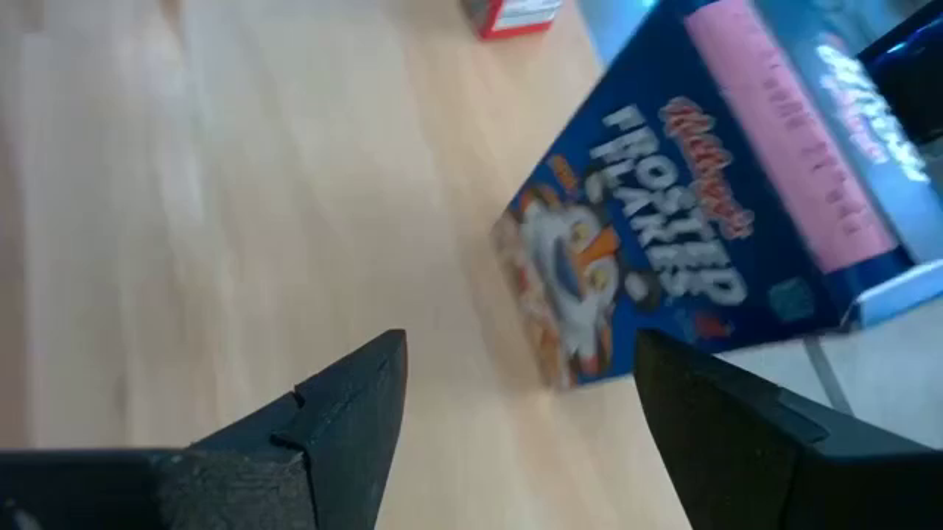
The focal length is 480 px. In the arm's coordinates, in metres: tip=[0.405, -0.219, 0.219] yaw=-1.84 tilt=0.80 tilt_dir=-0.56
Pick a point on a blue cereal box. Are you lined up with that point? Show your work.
Blue cereal box: at (722, 220)
Going straight down, the gripper lands at: (451, 391)
Gap right in the picture ≈ 0.030 m
Gap up in the picture ≈ 0.021 m
Picture right, in the arm's axes = (cos(yaw), sin(yaw)) = (cos(-1.84), sin(-1.84)) = (-0.266, -0.964)
Picture up, in the arm's axes = (-sin(yaw), cos(yaw)) = (0.964, -0.266)
Move = gap right · picture right + gap up · picture up = 0.030 · (-0.266, -0.964) + 0.021 · (0.964, -0.266) = (0.012, -0.035) m
New position = tip + move = (0.405, -0.219) + (0.012, -0.035) = (0.417, -0.254) m
Length of the move = √(0.012² + (-0.035)²) = 0.037 m
Lined up (within 0.02 m)? 0.037 ≥ 0.02, so no
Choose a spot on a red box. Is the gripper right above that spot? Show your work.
Red box: at (525, 21)
Going straight down, the gripper lands at: (451, 391)
Gap right in the picture ≈ 0.027 m
Gap up in the picture ≈ 0.176 m
Picture right, in the arm's axes = (cos(yaw), sin(yaw)) = (cos(-1.84), sin(-1.84)) = (-0.266, -0.964)
Picture up, in the arm's axes = (-sin(yaw), cos(yaw)) = (0.964, -0.266)
Move = gap right · picture right + gap up · picture up = 0.027 · (-0.266, -0.964) + 0.176 · (0.964, -0.266) = (0.162, -0.073) m
New position = tip + move = (0.405, -0.219) + (0.162, -0.073) = (0.567, -0.292) m
Length of the move = √(0.162² + (-0.073)²) = 0.178 m
Lined up (within 0.02 m)? 0.178 ≥ 0.02, so no
